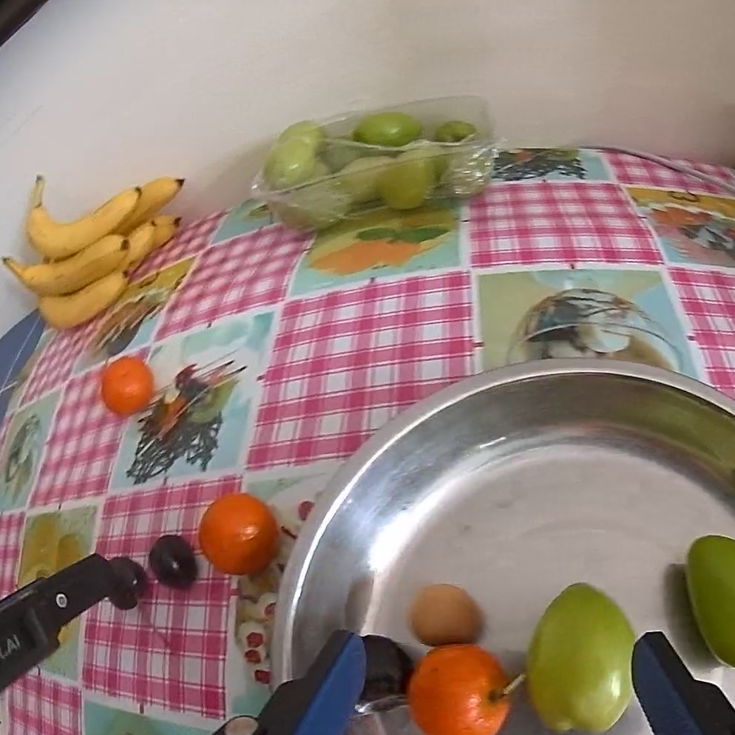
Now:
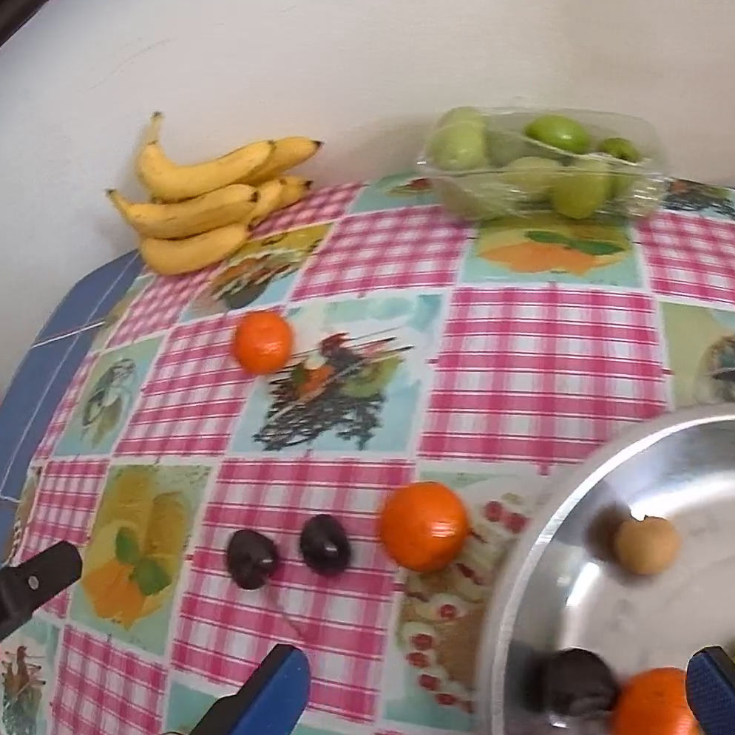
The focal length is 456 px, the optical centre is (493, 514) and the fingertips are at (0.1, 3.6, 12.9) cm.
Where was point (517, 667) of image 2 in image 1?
[311, 656]
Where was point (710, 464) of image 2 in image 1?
[508, 431]
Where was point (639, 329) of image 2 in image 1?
[454, 307]
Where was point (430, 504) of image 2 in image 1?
[235, 512]
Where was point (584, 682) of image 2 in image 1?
[377, 666]
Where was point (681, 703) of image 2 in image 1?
[468, 679]
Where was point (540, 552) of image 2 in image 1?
[321, 544]
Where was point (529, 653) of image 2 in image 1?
[326, 642]
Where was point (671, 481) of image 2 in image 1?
[468, 455]
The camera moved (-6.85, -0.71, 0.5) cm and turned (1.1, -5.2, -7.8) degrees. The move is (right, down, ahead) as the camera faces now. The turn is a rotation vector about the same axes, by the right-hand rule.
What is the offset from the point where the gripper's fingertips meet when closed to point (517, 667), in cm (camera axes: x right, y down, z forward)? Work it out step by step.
In image 1: (311, 656)
Lens distortion: too large to triangulate
Depth ≈ 15.3 cm
Right of the camera ≈ 0.8 cm
Down from the camera ≈ 5.3 cm
Offset = (right, down, depth) - fingertips = (0.8, 5.3, 15.3) - (0.1, 3.6, 12.9) = (0.7, 1.7, 2.4) cm
Between the fingers? no
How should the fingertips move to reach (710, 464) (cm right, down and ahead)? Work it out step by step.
In image 1: (508, 431)
Lens distortion: too large to triangulate
Depth ≈ 18.6 cm
Right of the camera ≈ 9.6 cm
Down from the camera ≈ -2.2 cm
Offset = (right, down, depth) - fingertips = (9.6, -2.2, 18.6) - (0.1, 3.6, 12.9) = (9.5, -5.8, 5.7) cm
Between the fingers? no
